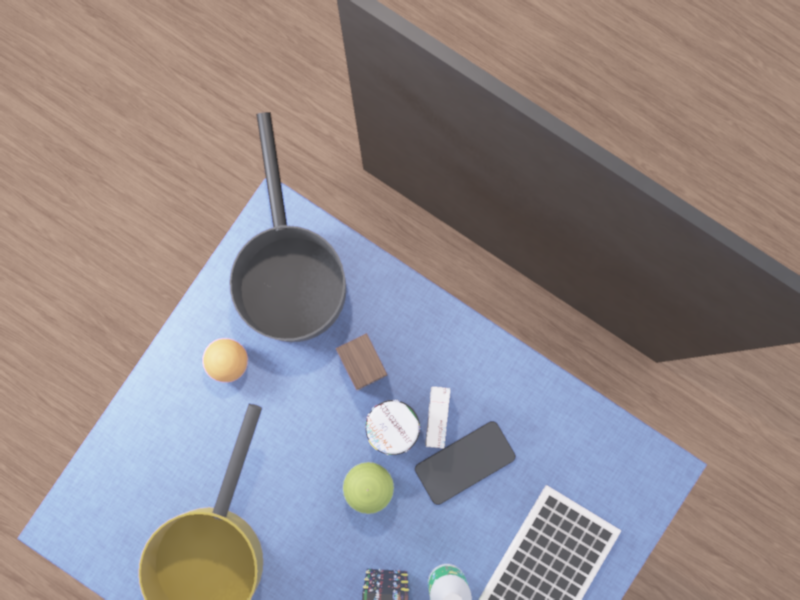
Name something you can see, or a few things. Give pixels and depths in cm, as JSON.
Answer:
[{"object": "ball", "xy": [225, 360], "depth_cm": 165.6}, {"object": "pot", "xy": [207, 543], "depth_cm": 169.4}]

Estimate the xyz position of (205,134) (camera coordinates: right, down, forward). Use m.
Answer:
(-0.466, -0.396, 2.682)

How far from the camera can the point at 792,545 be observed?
2598mm

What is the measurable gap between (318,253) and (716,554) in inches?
54.55

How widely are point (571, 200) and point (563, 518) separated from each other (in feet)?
1.604

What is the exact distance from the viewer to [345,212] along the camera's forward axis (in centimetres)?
266.5

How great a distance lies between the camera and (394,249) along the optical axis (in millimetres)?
2658

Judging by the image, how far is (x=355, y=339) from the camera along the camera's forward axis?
1653 mm

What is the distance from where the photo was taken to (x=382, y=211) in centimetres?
266.6

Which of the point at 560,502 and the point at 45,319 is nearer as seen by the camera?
the point at 560,502

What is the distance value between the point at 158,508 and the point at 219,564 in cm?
12.6

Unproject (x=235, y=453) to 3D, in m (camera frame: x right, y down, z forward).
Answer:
(-0.235, 0.219, 1.600)

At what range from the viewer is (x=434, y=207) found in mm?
2552

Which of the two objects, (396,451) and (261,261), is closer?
(396,451)

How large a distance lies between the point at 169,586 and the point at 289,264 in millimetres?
519

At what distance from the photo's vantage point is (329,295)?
1.727 metres

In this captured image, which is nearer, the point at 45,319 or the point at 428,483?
the point at 428,483

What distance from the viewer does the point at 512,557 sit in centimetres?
168.0
